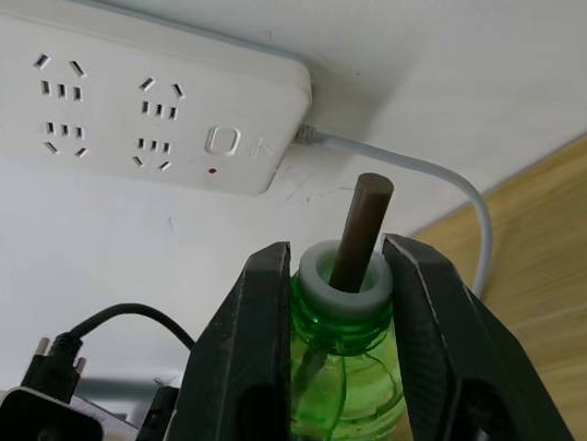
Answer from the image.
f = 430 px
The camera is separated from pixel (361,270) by 8.9 centimetres.
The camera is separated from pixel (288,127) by 21.1 centimetres.
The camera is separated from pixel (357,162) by 28.6 centimetres.
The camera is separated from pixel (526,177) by 29.7 centimetres.
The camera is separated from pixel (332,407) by 9.5 centimetres.
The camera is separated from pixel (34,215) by 33.0 centimetres.
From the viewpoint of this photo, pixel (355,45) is 20.5 centimetres away.
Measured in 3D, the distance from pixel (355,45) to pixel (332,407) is 17.0 centimetres.
